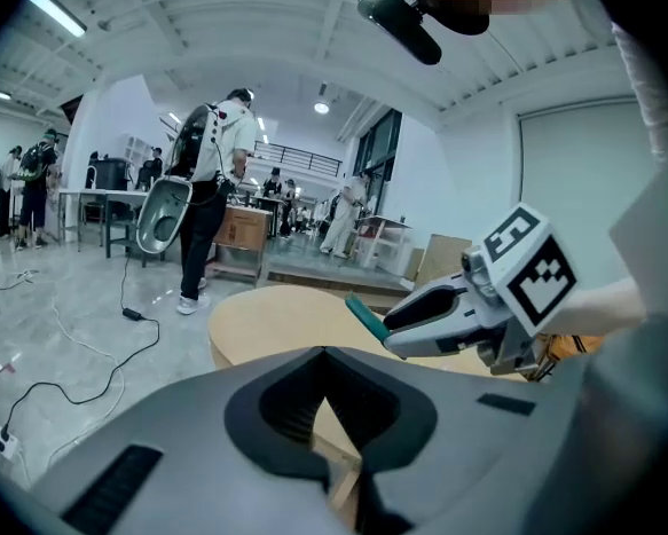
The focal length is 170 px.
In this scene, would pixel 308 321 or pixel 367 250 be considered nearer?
pixel 308 321

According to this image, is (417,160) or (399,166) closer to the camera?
(417,160)

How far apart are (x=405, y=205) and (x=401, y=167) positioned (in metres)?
0.858

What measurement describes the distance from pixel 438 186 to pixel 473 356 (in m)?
2.430

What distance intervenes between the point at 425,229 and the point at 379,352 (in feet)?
7.808

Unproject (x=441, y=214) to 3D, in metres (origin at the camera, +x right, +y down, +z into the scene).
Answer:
(1.435, -0.689, 2.058)

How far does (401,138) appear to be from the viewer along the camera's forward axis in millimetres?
2979

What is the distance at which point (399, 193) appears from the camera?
2997 millimetres

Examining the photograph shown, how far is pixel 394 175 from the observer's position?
3.178 metres

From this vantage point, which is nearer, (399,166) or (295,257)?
(295,257)

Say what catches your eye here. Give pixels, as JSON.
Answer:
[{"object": "comb", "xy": [366, 317]}]

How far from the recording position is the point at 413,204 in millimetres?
2626

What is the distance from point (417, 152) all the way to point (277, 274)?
9.916 feet

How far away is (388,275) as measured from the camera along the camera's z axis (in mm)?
2442

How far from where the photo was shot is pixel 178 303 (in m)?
0.980

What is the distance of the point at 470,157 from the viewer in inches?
63.01

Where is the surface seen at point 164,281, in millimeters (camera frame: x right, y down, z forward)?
(-1513, 136, 1154)

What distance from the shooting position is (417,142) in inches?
99.56
